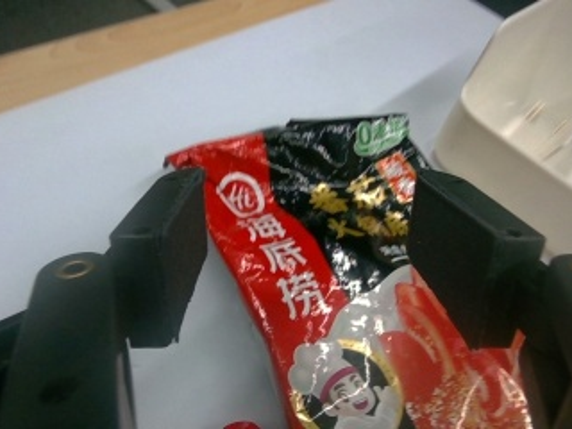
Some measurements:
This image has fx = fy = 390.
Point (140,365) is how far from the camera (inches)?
That's 6.2 in.

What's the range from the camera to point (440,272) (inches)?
I'd estimate 3.7 in.

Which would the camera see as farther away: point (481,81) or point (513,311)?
My answer is point (481,81).

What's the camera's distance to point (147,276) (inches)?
It's about 3.0 in away.

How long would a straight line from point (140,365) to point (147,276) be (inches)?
Looks like 4.0 in.

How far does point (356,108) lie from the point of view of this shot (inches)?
Its depth is about 11.5 in.

